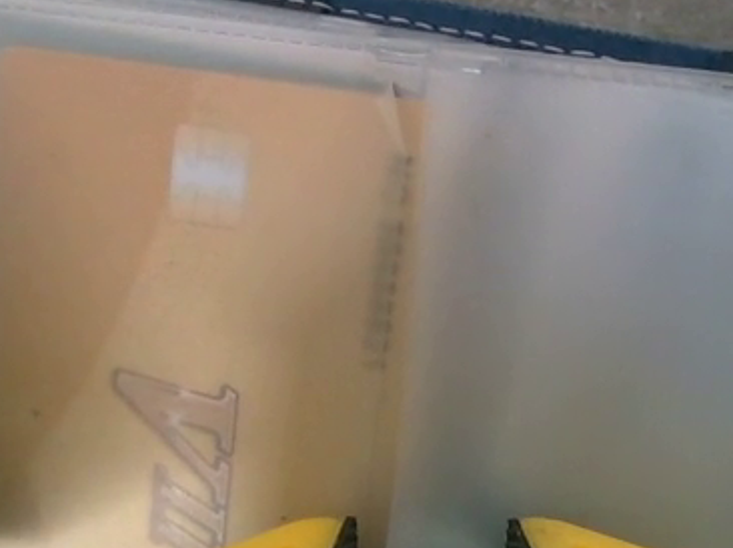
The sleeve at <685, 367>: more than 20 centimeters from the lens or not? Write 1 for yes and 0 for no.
0

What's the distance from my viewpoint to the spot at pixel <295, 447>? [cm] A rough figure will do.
Approx. 9 centimeters.

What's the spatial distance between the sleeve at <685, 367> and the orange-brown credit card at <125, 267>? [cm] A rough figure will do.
Approx. 6 centimeters.

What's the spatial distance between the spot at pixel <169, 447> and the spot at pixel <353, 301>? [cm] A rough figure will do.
Approx. 3 centimeters.

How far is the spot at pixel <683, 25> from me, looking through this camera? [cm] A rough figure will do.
Approx. 8 centimeters.

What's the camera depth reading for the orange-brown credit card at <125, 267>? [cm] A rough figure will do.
Approx. 9 centimeters.

